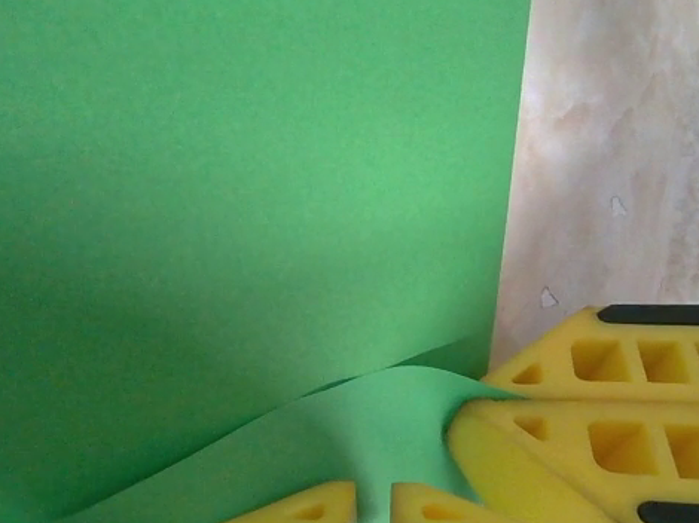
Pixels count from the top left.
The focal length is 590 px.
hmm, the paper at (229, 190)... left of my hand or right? left
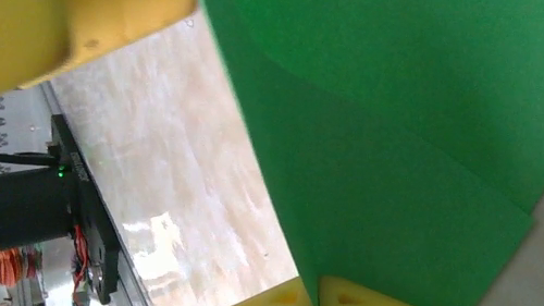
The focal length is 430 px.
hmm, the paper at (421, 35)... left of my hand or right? right
